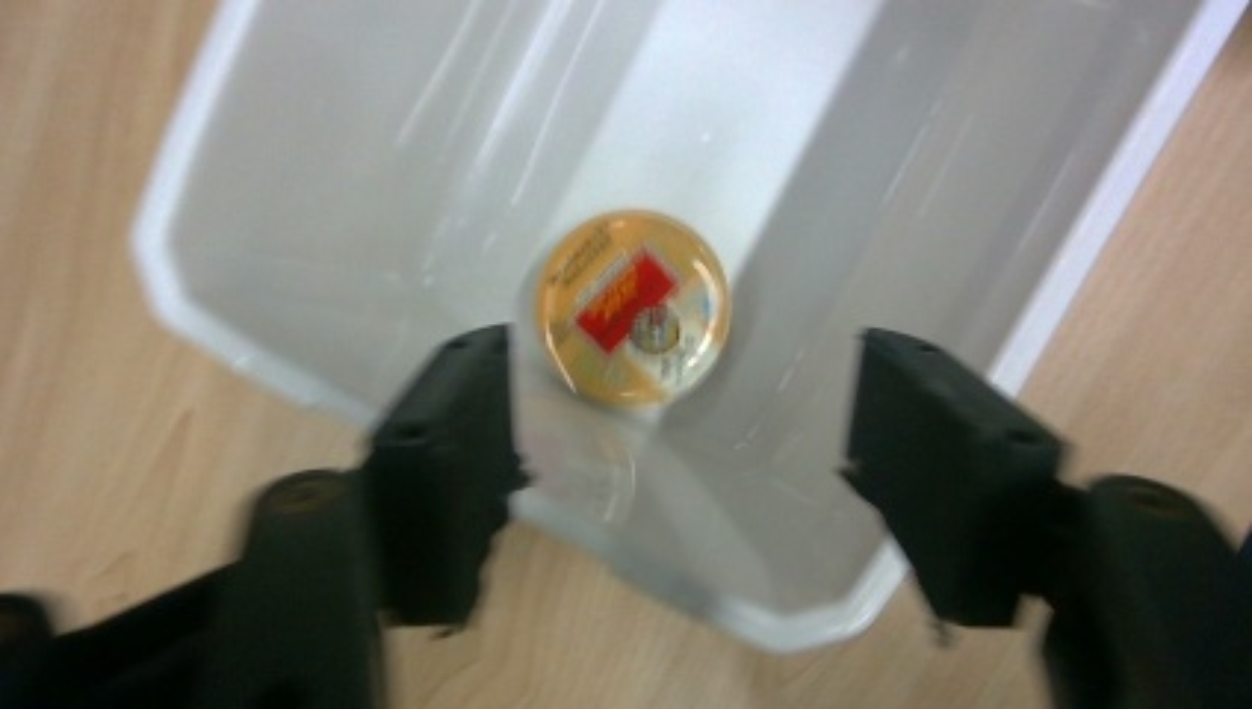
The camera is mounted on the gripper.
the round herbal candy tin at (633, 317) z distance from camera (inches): 9
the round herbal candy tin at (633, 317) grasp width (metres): 0.07
